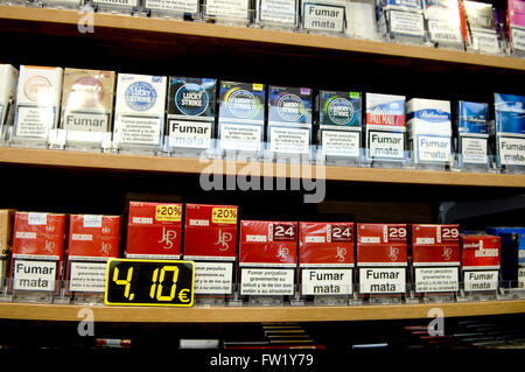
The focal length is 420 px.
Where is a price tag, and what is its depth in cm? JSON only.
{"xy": [149, 282], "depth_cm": 45.3}
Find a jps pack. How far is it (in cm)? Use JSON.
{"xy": [211, 246], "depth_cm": 46.8}
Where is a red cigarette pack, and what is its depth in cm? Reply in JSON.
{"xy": [154, 230], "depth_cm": 46.2}
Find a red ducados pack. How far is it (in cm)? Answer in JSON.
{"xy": [37, 250], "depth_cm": 45.1}
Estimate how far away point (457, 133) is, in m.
0.53
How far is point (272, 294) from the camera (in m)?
0.47
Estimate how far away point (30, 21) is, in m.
0.47
